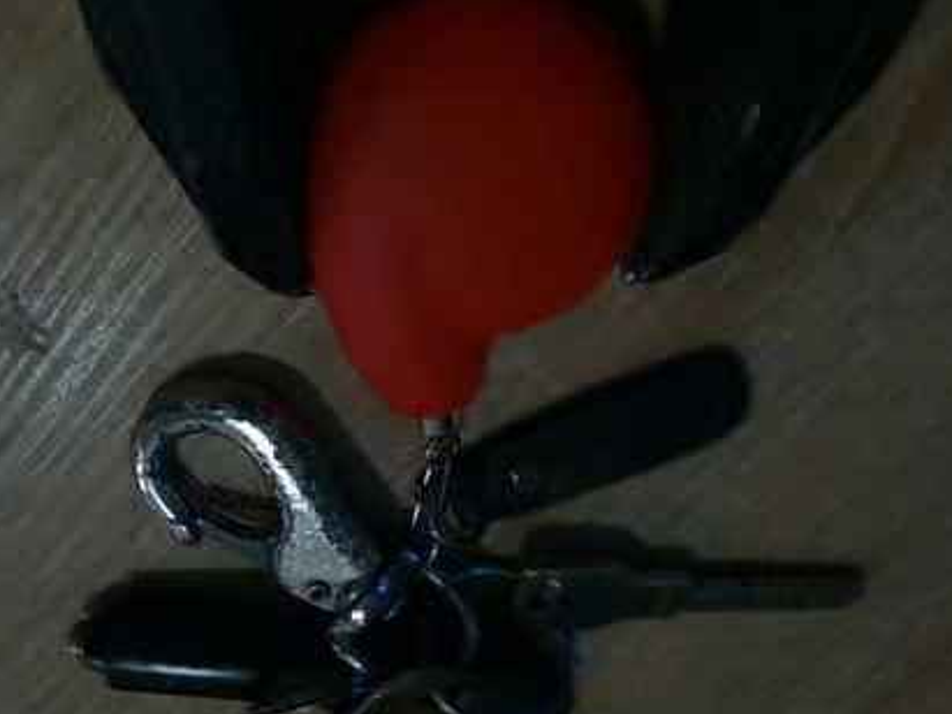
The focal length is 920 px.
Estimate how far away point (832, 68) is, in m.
0.074
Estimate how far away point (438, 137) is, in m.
0.091
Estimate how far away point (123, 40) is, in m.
0.073
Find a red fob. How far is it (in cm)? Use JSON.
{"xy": [480, 181], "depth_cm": 9.1}
